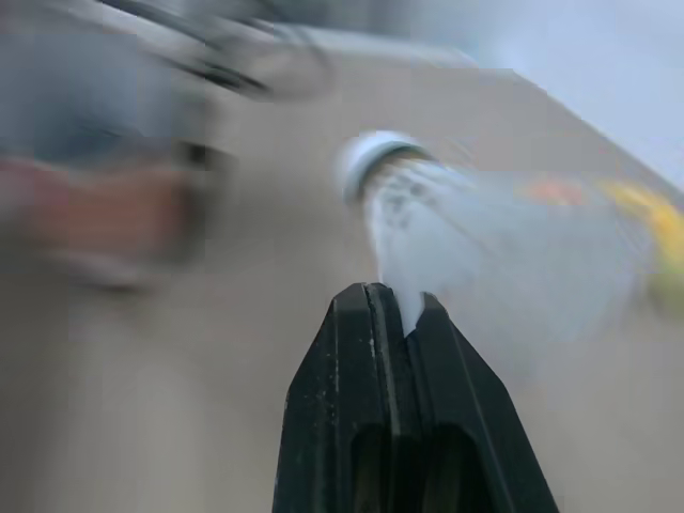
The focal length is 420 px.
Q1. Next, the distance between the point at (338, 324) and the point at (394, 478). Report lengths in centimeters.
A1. approx 2.5 cm

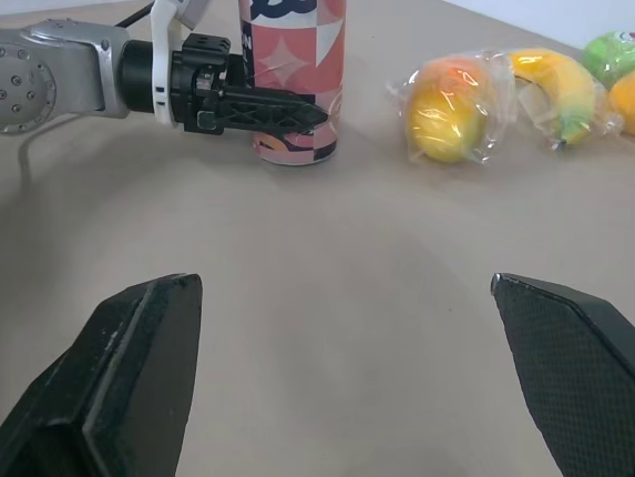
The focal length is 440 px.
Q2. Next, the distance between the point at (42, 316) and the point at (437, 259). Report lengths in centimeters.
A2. approx 22.5 cm

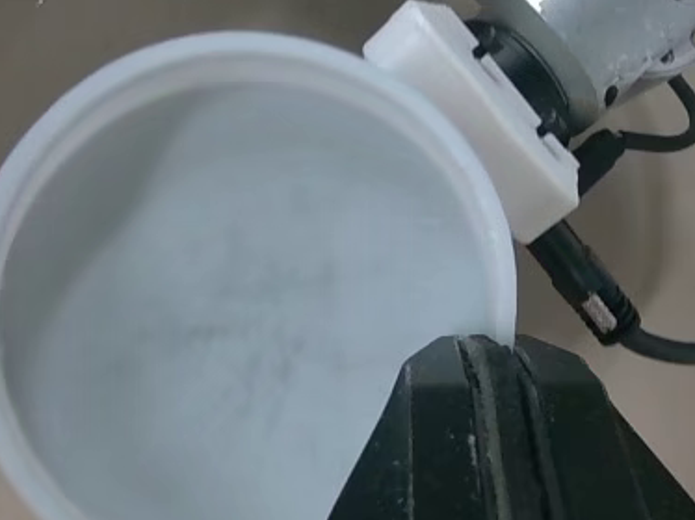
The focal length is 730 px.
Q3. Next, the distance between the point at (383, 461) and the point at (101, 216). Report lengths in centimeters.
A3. approx 6.1 cm

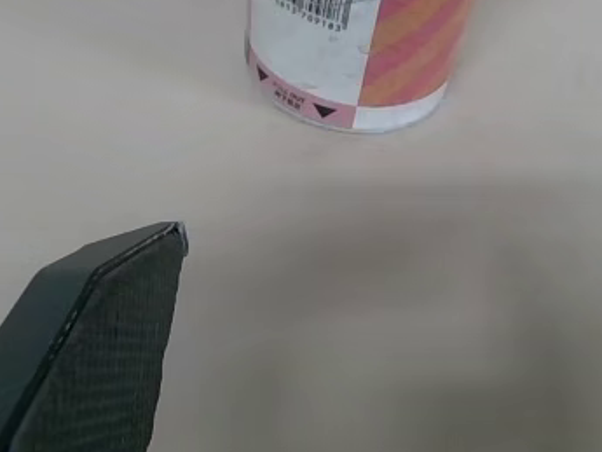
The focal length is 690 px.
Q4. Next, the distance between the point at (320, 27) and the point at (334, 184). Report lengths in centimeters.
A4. approx 4.1 cm

